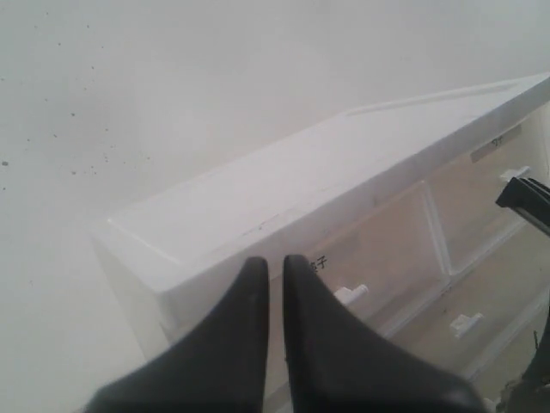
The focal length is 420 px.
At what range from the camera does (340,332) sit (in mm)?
77

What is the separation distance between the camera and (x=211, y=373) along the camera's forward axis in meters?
0.059

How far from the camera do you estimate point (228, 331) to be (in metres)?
0.078

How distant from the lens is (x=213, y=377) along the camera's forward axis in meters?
0.058
